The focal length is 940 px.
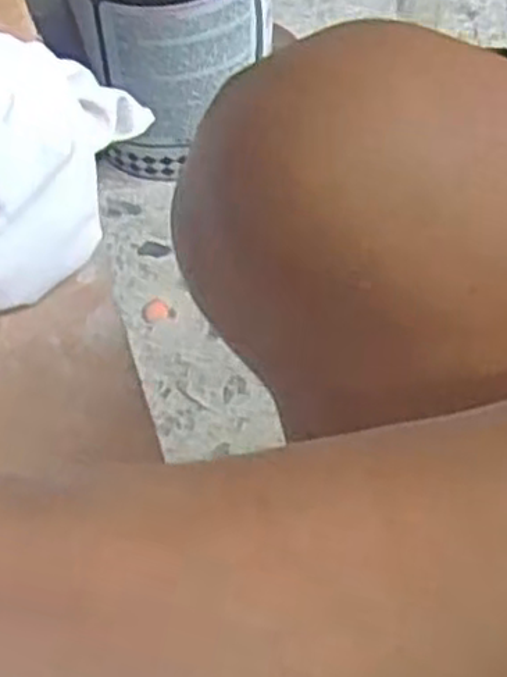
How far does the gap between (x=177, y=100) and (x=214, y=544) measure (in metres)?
0.534

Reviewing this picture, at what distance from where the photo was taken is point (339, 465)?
195 mm

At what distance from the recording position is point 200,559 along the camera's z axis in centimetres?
18.0

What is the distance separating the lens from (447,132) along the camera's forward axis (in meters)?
0.228

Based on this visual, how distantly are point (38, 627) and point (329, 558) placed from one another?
0.054 meters

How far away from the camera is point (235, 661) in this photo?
6.89 inches

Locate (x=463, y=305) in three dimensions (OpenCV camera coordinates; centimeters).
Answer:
(5.1, -0.8, 23.0)

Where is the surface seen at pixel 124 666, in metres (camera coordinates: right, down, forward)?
(-0.023, 0.057, 0.173)

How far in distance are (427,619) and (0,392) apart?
0.248m

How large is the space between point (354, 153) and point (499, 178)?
37mm

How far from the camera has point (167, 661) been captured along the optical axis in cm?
17.4

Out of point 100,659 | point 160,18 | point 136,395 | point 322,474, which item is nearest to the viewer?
point 100,659

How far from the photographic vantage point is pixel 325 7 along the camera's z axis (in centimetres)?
83.7

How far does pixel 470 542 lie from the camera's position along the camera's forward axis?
0.610 ft

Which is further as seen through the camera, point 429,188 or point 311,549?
point 429,188

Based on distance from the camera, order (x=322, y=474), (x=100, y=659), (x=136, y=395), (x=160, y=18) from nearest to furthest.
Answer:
(x=100, y=659) → (x=322, y=474) → (x=136, y=395) → (x=160, y=18)

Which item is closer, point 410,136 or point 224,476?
point 224,476

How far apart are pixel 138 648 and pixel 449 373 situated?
10.4cm

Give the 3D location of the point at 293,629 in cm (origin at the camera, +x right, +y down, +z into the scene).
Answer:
(0.7, 5.3, 17.7)

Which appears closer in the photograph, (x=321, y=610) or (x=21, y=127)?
(x=321, y=610)

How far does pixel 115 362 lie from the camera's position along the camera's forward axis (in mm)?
394

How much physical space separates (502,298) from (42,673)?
13.3 centimetres

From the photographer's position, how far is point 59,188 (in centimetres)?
41.0
